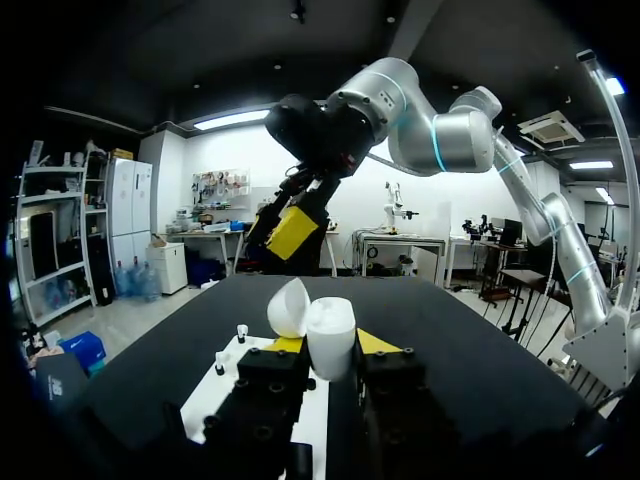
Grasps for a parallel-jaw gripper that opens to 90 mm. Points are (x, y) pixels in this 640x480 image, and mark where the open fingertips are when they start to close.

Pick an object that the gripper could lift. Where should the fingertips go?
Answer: [[208, 366], [233, 364]]

